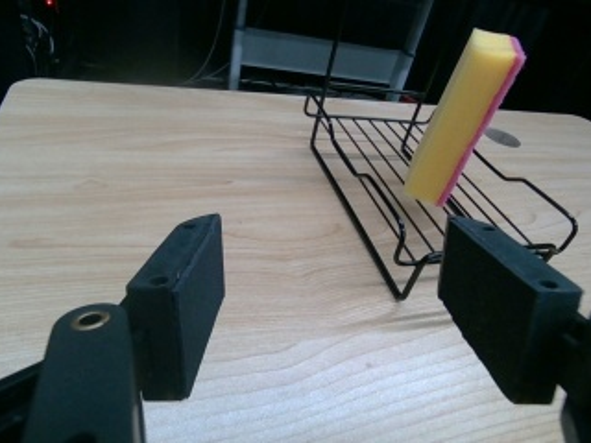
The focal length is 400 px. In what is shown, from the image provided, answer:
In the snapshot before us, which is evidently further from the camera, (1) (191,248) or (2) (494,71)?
(2) (494,71)

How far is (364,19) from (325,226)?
5.113ft

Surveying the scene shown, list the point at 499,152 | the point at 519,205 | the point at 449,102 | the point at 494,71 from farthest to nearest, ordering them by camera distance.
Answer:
the point at 499,152 → the point at 519,205 → the point at 449,102 → the point at 494,71

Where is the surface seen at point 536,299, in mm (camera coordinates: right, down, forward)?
(42, 14, 69)

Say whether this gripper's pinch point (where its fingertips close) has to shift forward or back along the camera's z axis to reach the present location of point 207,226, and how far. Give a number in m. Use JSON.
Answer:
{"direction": "back", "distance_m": 0.020}

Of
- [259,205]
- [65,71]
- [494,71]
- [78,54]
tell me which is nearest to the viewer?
[494,71]

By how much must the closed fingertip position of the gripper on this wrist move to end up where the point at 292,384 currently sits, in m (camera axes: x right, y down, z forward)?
(-0.011, 0.076, 0.091)

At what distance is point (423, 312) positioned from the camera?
0.26 m

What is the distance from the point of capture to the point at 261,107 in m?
0.44

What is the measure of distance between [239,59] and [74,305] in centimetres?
151.4

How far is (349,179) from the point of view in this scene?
363 mm

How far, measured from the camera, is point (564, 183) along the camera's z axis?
1.470 feet

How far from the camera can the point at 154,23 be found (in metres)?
1.38

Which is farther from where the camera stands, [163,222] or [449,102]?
[163,222]

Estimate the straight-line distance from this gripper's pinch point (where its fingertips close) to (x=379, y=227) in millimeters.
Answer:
212

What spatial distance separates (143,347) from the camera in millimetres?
70

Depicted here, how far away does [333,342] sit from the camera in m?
0.23

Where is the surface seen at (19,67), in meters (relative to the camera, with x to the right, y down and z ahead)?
(-0.841, -0.470, 1.208)

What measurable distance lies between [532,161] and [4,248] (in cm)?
52.3

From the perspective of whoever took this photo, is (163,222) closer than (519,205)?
Yes

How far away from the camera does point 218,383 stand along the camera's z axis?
19.7 cm

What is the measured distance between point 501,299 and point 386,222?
0.823 ft

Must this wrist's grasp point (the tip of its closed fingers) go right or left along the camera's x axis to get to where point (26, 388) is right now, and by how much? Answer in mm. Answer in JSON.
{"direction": "left", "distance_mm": 50}

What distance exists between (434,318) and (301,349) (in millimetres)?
94

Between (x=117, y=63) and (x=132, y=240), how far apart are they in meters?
1.60

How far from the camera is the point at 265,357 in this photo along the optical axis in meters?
0.21

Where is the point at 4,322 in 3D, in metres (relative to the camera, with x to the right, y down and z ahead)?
(-0.146, 0.050, 0.198)
